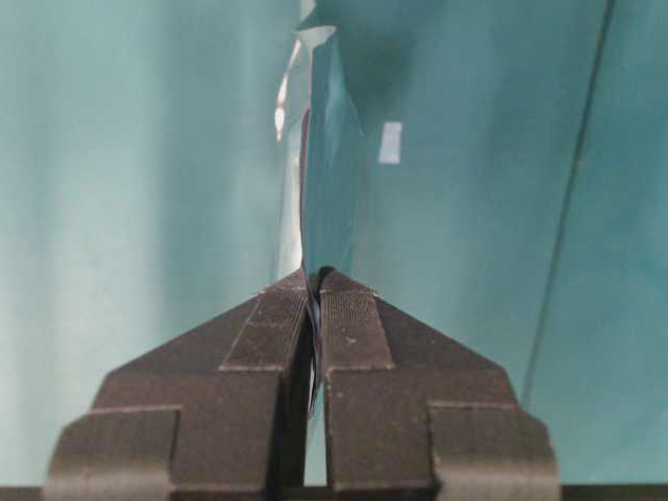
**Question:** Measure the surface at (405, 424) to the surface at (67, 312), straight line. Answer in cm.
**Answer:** 27.0

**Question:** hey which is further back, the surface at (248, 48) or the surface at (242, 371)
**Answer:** surface at (248, 48)

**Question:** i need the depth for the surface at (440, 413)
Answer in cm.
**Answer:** 7.9

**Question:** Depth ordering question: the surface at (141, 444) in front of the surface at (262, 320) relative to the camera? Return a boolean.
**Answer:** true

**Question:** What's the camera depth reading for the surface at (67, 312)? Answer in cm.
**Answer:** 31.5

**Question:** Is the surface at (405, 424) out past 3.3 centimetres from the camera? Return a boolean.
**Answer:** true

